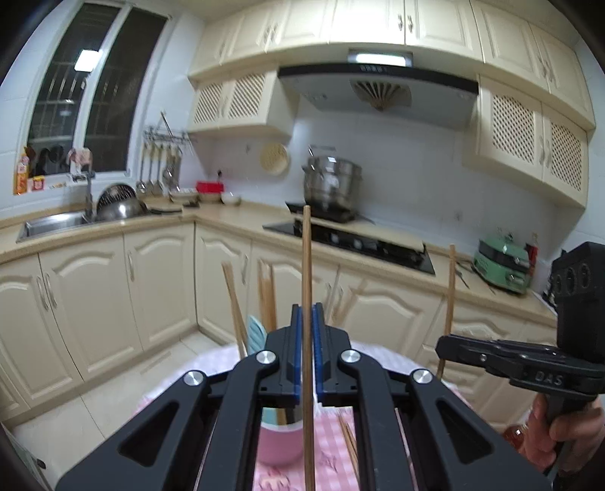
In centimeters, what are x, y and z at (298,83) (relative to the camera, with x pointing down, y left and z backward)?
(-83.6, 3.0, -92.5)

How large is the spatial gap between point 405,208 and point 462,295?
692 millimetres

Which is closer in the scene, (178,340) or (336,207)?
(336,207)

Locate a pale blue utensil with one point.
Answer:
[257,334]

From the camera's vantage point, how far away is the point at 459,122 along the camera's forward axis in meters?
0.87

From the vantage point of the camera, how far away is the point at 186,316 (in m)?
1.26

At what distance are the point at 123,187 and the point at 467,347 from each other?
1.48m

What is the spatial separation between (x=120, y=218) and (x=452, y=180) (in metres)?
1.73

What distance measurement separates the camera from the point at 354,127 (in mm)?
1246

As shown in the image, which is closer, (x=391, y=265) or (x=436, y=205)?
(x=391, y=265)

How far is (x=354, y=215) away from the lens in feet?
3.88

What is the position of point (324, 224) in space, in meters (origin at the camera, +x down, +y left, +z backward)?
(-0.121, -0.083, -0.975)

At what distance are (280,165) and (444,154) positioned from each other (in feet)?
3.41

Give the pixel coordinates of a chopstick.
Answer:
(306, 264)

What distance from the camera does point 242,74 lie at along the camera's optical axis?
1.14 metres

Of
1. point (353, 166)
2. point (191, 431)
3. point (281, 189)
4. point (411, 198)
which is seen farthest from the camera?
point (281, 189)

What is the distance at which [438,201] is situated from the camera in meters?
1.14

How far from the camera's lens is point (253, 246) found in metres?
1.01

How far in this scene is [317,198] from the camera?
1.07 meters
